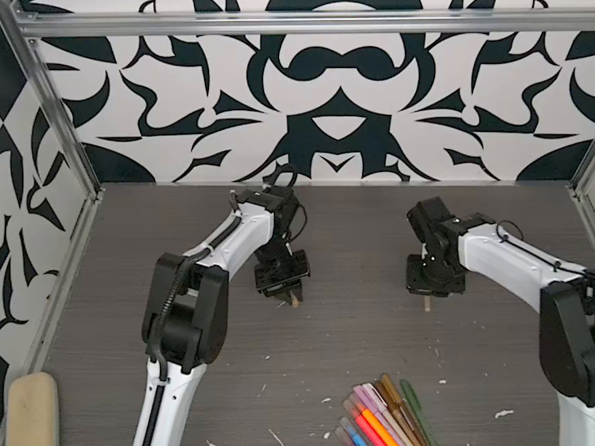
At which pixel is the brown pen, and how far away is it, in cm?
(377, 384), 90.8 cm
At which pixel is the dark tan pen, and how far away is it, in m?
(390, 386), 0.905 m
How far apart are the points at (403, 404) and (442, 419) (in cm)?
6.8
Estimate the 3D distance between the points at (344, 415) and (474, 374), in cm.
25.0
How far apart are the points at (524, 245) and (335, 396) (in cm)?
42.8
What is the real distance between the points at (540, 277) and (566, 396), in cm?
13.4
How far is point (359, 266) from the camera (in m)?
1.07
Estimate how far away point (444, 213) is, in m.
0.82
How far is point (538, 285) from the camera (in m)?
0.60
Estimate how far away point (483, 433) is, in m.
0.86
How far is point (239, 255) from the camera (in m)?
0.71
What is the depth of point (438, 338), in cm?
97.7
